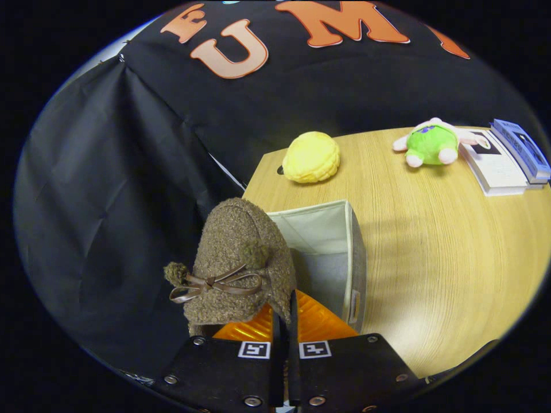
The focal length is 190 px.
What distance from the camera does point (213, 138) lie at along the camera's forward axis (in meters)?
0.86

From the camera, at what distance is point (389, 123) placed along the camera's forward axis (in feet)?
1.74

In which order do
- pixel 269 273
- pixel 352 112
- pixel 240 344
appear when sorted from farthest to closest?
pixel 352 112 → pixel 269 273 → pixel 240 344

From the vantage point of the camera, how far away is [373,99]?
0.48 metres

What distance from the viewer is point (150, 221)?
67.0cm

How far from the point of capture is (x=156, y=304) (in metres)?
0.60

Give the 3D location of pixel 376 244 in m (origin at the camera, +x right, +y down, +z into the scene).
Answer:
(0.189, 0.081, 0.310)

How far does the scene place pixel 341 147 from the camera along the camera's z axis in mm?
573

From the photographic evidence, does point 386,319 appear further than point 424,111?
No

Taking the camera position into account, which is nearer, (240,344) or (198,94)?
(240,344)

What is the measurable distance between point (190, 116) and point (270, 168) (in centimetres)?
53.9

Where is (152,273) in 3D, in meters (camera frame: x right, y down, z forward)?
(-0.530, 0.317, 0.632)

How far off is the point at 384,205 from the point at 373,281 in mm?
187

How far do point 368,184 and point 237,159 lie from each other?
0.71 meters

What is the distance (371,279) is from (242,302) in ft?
0.87

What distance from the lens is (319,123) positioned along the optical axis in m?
0.65

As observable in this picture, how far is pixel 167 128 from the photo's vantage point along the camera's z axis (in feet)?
2.34
